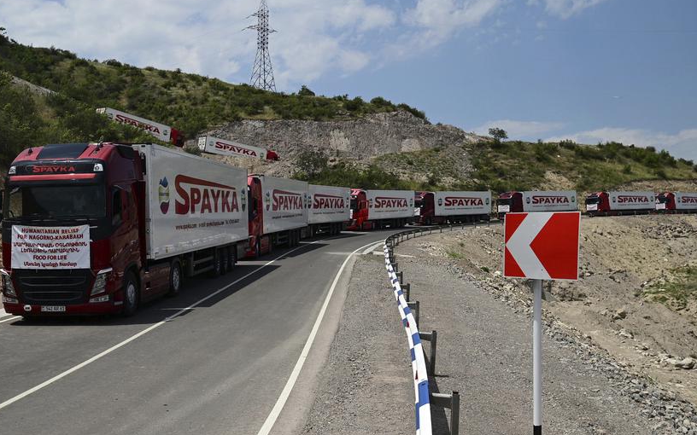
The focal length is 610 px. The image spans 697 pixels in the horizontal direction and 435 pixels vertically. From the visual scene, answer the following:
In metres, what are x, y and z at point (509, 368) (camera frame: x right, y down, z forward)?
(2.80, 2.63, 10.70)

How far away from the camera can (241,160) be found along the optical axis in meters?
74.2

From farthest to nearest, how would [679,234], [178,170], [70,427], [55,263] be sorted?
[679,234]
[178,170]
[55,263]
[70,427]

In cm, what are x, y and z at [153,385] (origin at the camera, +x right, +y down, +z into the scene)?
(-289, 249, 896)

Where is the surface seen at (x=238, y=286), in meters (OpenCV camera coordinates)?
(-3.65, 2.28, 20.21)

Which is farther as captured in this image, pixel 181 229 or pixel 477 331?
pixel 181 229

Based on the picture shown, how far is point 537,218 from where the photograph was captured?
5797 millimetres

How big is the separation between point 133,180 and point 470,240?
33.5 metres

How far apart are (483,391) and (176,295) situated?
11.4 metres

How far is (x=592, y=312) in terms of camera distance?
1208 inches

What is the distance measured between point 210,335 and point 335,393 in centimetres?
487

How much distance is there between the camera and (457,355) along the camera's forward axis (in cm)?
1141

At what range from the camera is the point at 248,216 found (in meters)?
28.0

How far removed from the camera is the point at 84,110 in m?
41.7

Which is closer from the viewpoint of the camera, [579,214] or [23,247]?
[579,214]

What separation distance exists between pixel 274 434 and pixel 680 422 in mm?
6699

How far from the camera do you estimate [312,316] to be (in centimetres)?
1489

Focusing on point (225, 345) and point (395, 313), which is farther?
point (395, 313)

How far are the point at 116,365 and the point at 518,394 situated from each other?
651 cm

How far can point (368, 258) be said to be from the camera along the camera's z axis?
28464mm

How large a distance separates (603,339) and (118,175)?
19226 mm

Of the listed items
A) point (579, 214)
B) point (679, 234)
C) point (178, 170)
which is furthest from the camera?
point (679, 234)

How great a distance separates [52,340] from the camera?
12207mm
